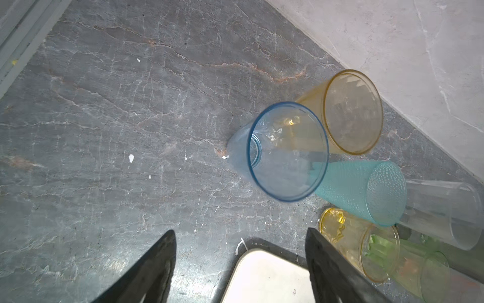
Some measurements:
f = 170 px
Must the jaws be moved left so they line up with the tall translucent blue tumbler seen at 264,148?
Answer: No.
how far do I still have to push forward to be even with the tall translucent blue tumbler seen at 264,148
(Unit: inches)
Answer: Roughly 7.8 in.
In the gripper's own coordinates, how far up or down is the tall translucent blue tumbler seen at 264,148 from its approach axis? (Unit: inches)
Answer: 2.0 in down.
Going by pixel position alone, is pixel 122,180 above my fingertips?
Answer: Yes.
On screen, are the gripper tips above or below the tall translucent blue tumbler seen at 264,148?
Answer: Below.
